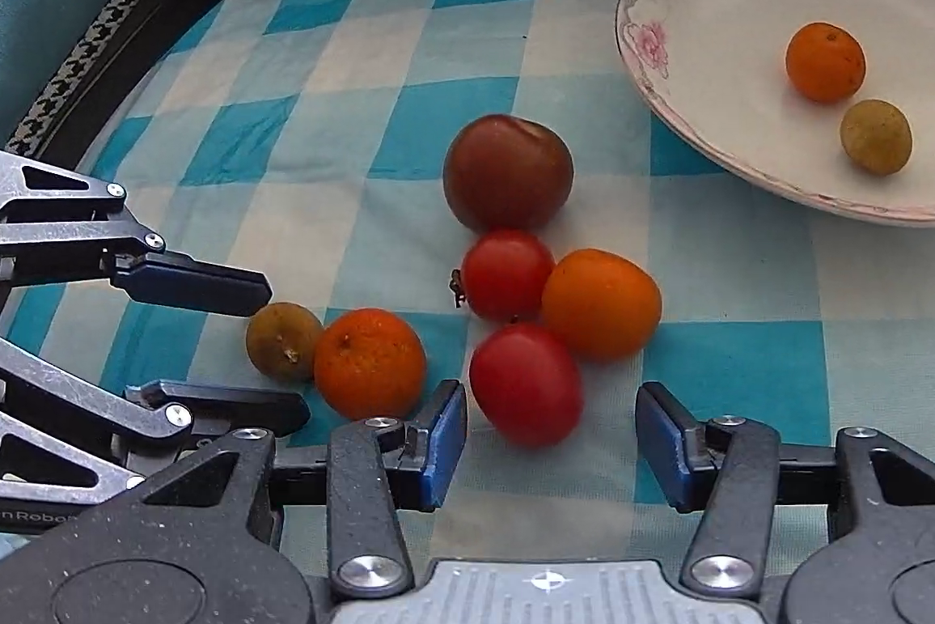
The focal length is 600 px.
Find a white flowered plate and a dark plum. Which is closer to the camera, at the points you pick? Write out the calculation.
White flowered plate: at (711, 4), depth ≈ 23.6 cm
Dark plum: at (506, 171), depth ≈ 18.1 cm
Compare the depths: 18.1 < 23.6
Closer: dark plum
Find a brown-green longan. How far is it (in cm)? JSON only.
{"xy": [874, 135], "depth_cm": 17.1}
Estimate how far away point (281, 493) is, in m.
0.083
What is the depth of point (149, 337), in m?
0.207
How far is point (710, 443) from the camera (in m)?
0.099
